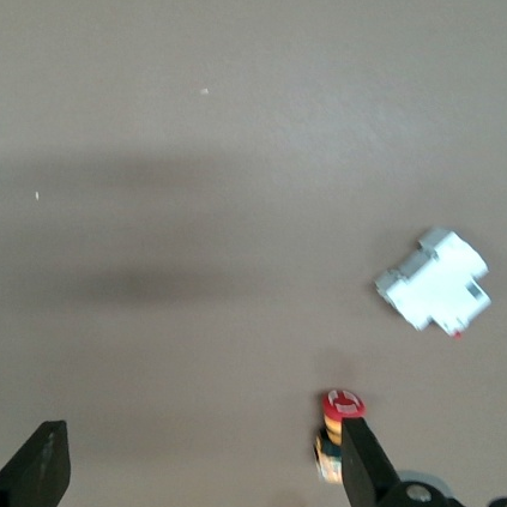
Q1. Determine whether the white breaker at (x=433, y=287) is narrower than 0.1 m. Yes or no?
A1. yes

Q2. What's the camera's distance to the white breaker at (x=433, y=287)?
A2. From the viewpoint of this photo, the white breaker at (x=433, y=287) is 0.380 m away.

